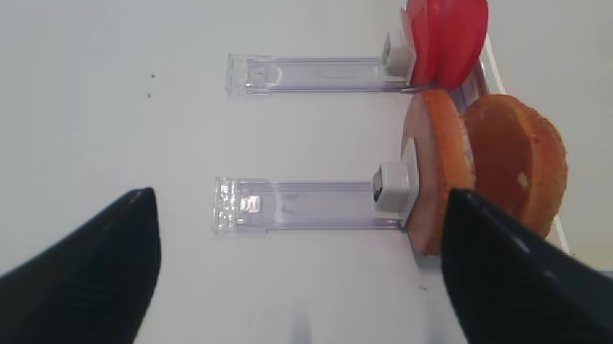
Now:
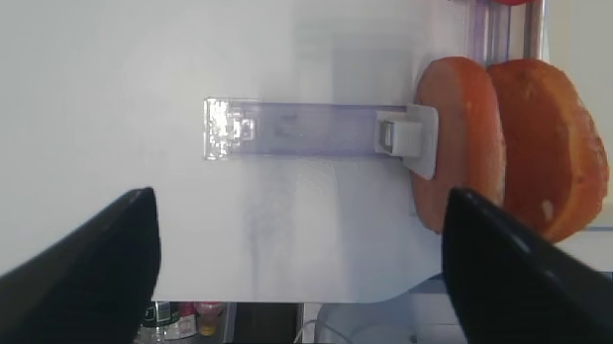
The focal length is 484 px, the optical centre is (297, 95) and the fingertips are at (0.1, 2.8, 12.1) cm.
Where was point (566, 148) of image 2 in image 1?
[518, 124]
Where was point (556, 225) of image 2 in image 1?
[533, 189]
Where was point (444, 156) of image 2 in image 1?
[424, 174]
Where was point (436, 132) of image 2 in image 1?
[415, 156]
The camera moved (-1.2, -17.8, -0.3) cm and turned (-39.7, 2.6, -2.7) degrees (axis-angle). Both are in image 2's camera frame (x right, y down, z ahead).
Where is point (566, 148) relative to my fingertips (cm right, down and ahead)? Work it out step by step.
Match in image 1: (518, 124)
Lens distortion: small
Corrected for the turn = (518, 124) rotated by (39.7, -2.6, 2.7) degrees = (545, -242)
Shift in y = -242 - 148 = -390 px
Pixels from centre = -242 - 95 = -337 px
Depth = (focal length * move down - pixels from centre * move ahead) / shift = (484 * (-17.8) - (-337) * (-0.3)) / (-390) = (-8615.2 - 101.1) / (-390) = -8716.3 / (-390) = 22.3 cm
Right of the camera ≈ 12.2 cm
Down from the camera ≈ 2.4 cm
Offset = (right, down, depth) - fingertips = (12.2, 2.4, 22.3) - (0.1, 2.8, 12.1) = (12.1, -0.4, 10.2) cm
Is that point where the fingertips would close? no
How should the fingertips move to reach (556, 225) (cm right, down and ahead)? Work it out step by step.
Match in image 1: (533, 189)
Lens distortion: small
Corrected for the turn = (533, 189) rotated by (39.7, -2.6, 2.7) degrees = (533, -155)
Shift in y = -155 - 225 = -380 px
Pixels from centre = -155 - 95 = -250 px
Depth = (focal length * move down - pixels from centre * move ahead) / shift = (484 * (-17.8) - (-250) * (-0.3)) / (-380) = (-8615.2 - 75) / (-380) = -8690.2 / (-380) = 22.9 cm
Right of the camera ≈ 12.1 cm
Down from the camera ≈ 6.1 cm
Offset = (right, down, depth) - fingertips = (12.1, 6.1, 22.9) - (0.1, 2.8, 12.1) = (12.0, 3.3, 10.8) cm
Is that point where the fingertips would close? no
